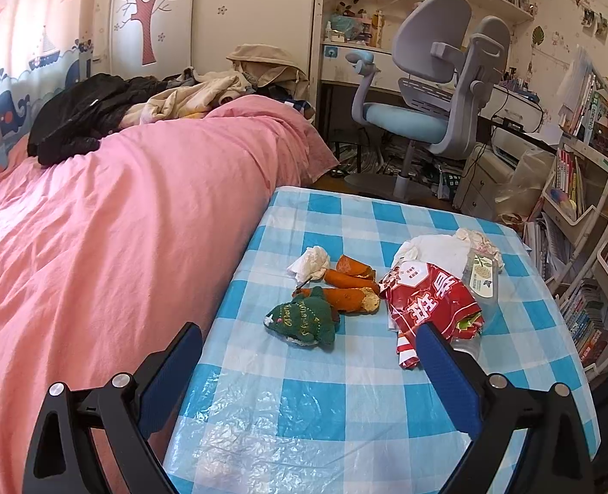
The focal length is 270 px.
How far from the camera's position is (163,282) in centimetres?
23.7

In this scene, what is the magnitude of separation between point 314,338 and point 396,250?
0.639ft

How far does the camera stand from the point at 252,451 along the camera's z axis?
157mm

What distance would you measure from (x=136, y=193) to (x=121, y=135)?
0.399 m

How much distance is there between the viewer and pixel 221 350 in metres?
0.227

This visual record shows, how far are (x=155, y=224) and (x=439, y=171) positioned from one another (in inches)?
61.35

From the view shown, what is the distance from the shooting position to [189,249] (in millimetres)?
281

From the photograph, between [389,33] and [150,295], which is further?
[389,33]

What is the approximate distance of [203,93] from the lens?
2.272 ft

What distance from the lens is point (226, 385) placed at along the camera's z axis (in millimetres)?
201

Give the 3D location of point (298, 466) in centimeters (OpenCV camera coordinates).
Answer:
(-0.5, 16.6, 15.1)

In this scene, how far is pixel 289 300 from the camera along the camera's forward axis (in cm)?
28.4

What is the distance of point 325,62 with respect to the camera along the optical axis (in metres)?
1.009

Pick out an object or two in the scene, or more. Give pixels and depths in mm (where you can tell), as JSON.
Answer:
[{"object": "crumpled white tissue", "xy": [311, 262], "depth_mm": 314}, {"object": "green plush toy", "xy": [303, 319], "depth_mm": 239}, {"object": "pink bed", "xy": [94, 229], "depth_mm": 257}, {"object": "blue checked tablecloth", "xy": [309, 401], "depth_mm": 197}, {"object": "red snack wrapper", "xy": [430, 300], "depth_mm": 248}, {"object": "clear plastic bottle", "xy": [482, 278]}]

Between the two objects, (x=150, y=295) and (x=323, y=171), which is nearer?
(x=150, y=295)

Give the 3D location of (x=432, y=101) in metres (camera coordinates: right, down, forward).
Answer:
(0.373, -0.428, 0.627)

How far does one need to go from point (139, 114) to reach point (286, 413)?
870 mm
